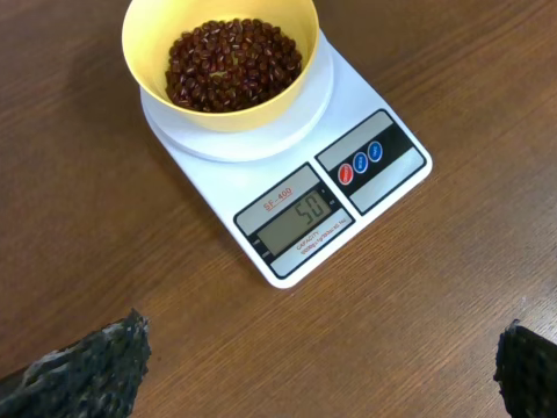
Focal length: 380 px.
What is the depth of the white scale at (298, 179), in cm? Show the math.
Real size: about 15.1 cm
Opposite edges: (204, 198), (358, 74)
Size in the image = sqrt((358 - 204)^2 + (198 - 74)^2) = 198 px
Distance = focal length * real size / size in the image = 380 * 15.1 / 198 = 29.0 cm
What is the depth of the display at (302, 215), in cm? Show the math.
Real size: about 5.2 cm
Opposite edges: (265, 245), (323, 200)
Size in the image = sqrt((323 - 265)^2 + (245 - 200)^2) = 73 px
Distance = focal length * real size / size in the image = 380 * 5.2 / 73 = 27.1 cm
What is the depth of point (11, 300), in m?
0.260
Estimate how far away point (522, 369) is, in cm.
8.8
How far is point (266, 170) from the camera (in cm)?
27.1
